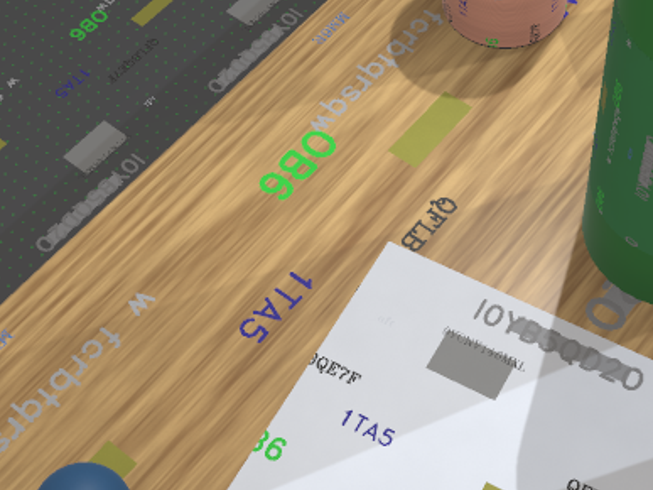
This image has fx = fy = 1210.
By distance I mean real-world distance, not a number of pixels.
The Euclidean distance from pixel column 512, row 473 to pixel column 520, row 348 measures 0.059 m.
The Euclidean distance from pixel column 500, row 453 to pixel column 436, row 436 measures 0.029 m.
The estimated depth of pixel column 500, row 453 from the camera is 0.509 m.
From the camera's viewpoint, the closer of pixel column 520, row 348 and pixel column 269, row 14 is pixel column 520, row 348.
The z-distance from the camera to pixel column 512, row 473 is 0.504 m.
